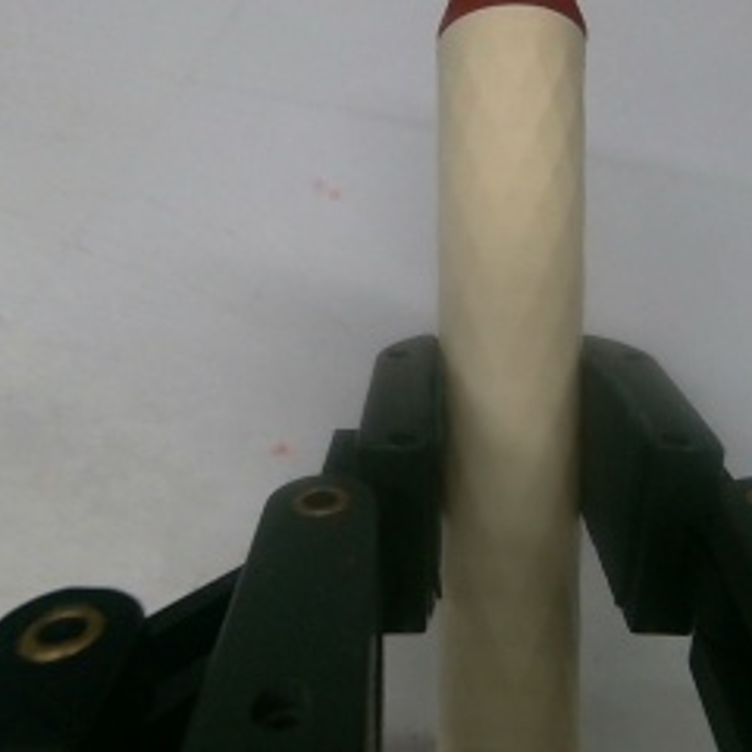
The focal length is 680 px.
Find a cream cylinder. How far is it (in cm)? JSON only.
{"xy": [512, 48], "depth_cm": 9.2}
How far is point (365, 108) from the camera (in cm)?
21.6
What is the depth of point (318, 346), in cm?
17.5
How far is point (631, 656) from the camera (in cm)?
13.9
